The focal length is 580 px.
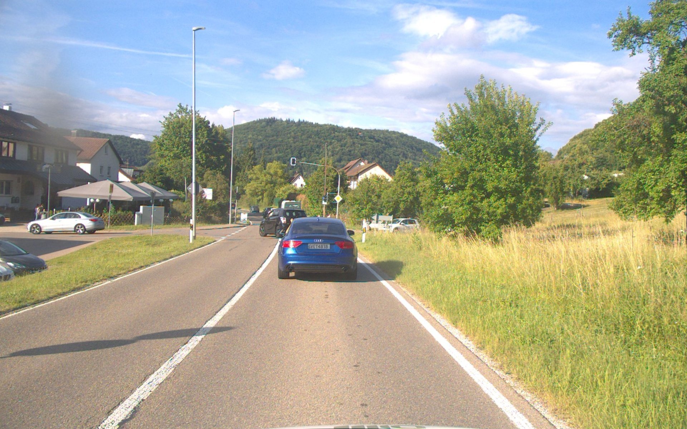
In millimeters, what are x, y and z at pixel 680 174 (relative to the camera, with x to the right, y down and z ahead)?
(10916, -1134, 19042)

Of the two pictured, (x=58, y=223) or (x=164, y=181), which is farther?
(x=164, y=181)

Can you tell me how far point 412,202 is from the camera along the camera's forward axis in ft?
181

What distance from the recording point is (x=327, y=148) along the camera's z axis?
256 ft

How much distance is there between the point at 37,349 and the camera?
624cm

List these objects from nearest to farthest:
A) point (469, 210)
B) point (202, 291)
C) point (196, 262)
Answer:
point (202, 291) < point (196, 262) < point (469, 210)

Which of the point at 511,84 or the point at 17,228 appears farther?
the point at 17,228

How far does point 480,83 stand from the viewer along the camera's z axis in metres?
23.4

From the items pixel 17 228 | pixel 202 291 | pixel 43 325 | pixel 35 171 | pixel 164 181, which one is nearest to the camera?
pixel 43 325

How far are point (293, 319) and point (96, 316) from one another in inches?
111

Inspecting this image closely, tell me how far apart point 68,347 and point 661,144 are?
19.1m

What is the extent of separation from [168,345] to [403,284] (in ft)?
22.9

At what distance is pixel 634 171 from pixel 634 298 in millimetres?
12812

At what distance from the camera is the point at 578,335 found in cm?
633

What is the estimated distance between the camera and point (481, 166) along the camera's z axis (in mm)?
22287

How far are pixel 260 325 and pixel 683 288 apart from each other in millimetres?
6152

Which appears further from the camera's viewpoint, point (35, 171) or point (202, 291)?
point (35, 171)

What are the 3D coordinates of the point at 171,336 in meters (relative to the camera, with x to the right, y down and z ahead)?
(-2.15, 1.44, 6.97)

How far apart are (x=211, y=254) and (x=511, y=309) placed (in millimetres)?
13547

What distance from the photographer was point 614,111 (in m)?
20.6

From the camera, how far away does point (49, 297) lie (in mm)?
10151

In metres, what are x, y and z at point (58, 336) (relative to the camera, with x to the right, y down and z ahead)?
(-3.49, 1.44, 6.93)

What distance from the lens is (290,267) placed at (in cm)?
1240
